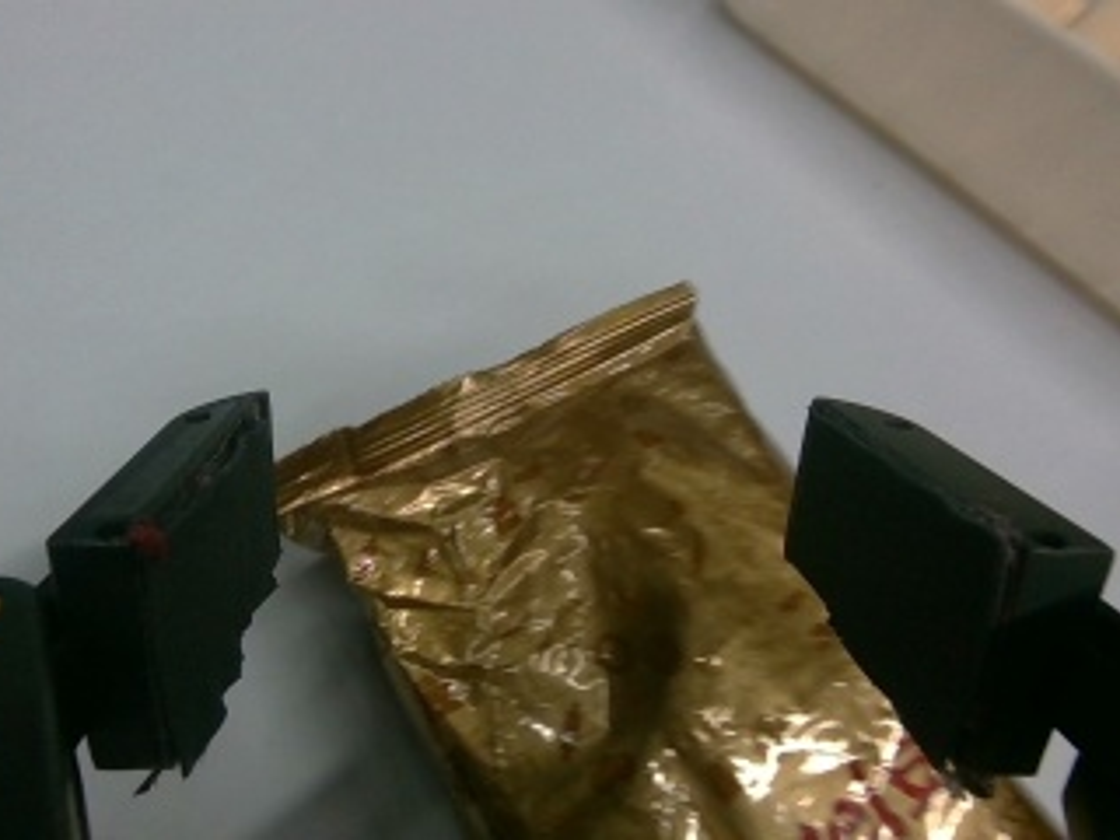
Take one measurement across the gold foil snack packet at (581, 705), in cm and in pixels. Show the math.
Actual size ~ 5.3 cm
Edges: (455, 789), (790, 566)
Apparent size = sqrt((790 - 455)**2 + (789 - 566)**2) = 402 px
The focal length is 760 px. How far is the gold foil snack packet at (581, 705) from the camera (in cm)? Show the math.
Depth = focal length * actual size / apparent size = 760 * 5.3 / 402 = 10.0 cm
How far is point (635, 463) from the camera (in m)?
0.123
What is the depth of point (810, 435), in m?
0.094
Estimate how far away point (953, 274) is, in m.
0.206
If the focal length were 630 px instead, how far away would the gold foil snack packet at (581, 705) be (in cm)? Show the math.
Depth = focal length * actual size / apparent size = 630 * 5.3 / 402 = 8.3 cm
